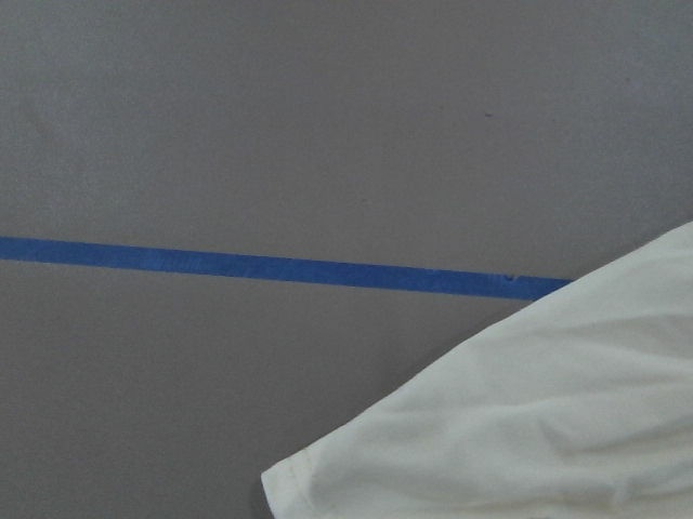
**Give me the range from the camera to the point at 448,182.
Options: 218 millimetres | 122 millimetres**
218 millimetres

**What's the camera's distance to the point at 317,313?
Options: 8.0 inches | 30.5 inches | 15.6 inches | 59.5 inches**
8.0 inches

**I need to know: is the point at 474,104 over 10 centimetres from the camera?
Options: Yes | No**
Yes

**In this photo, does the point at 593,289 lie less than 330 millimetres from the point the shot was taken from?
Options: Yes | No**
Yes

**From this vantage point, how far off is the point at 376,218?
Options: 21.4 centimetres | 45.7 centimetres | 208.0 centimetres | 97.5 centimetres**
21.4 centimetres

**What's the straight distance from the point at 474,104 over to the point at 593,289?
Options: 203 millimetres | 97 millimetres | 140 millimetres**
97 millimetres

